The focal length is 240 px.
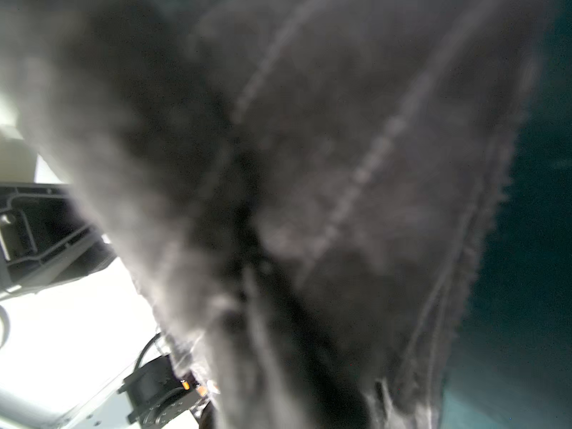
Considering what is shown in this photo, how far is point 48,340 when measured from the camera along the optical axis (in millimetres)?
545

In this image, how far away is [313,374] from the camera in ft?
0.184

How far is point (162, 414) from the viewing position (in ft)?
1.129

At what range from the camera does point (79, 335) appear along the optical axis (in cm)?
58.5

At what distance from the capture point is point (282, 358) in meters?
0.056

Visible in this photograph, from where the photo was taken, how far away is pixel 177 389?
0.357 m

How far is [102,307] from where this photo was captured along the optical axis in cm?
59.7

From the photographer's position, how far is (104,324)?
0.617 metres

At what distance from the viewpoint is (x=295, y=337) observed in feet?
0.188
